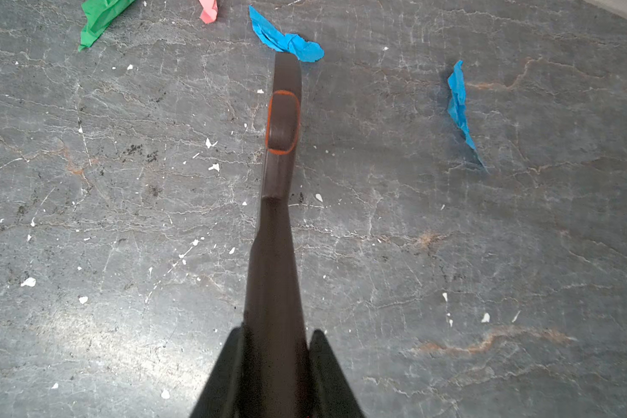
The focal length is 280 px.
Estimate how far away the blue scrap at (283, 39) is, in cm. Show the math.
True span ≈ 8.1 cm
Edges: (251, 21), (318, 59)
Apparent span = √((318 - 251)² + (59 - 21)²) = 77 px
Distance from the camera = focal length × true span / apparent span = 280 × 8.1 / 77 = 29.5 cm
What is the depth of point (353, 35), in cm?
32.1
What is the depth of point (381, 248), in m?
0.293
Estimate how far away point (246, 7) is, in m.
0.317
